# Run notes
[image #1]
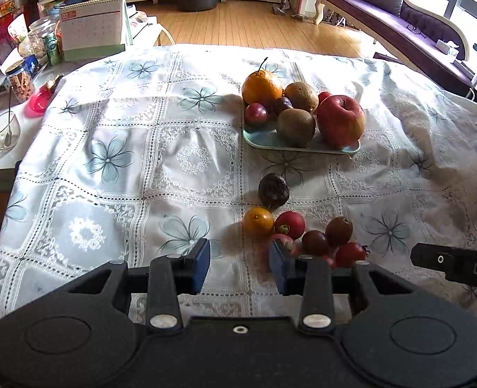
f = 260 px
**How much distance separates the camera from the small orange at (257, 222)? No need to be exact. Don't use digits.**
thirty-one centimetres

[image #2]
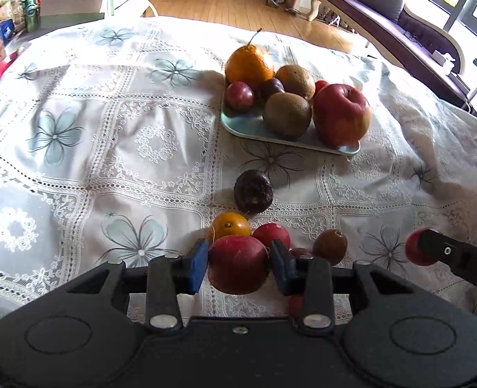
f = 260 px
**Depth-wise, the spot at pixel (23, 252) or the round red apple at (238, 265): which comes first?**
the round red apple at (238, 265)

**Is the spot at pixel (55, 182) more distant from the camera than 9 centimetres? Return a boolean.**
true

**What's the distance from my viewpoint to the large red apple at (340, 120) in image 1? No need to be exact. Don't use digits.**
thirty-five centimetres

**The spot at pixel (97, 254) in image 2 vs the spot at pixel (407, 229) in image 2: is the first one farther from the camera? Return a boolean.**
false

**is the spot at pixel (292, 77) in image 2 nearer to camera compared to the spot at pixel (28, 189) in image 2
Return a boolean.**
false

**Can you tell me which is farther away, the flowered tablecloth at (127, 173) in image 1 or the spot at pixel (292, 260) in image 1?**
the flowered tablecloth at (127, 173) in image 1

